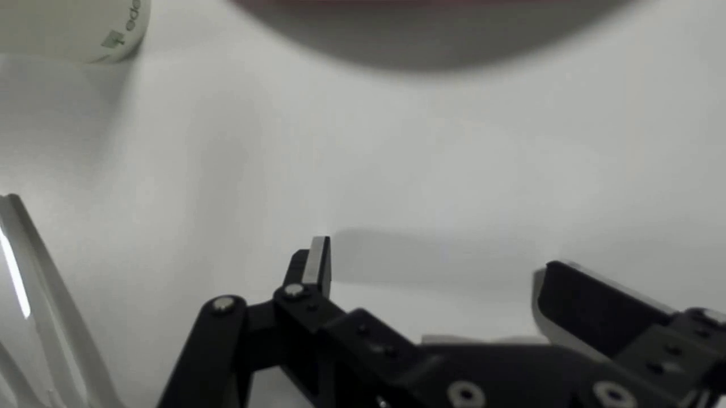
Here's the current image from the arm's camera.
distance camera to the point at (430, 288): 154 millimetres
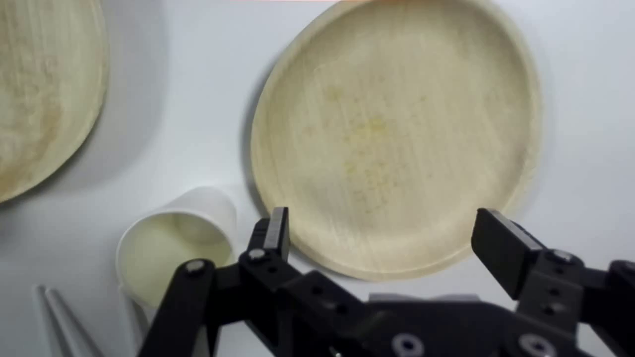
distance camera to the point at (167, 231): 296 millimetres
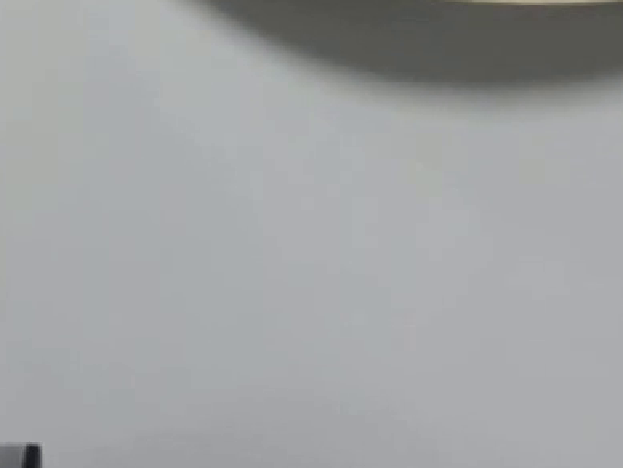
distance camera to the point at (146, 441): 266 millimetres
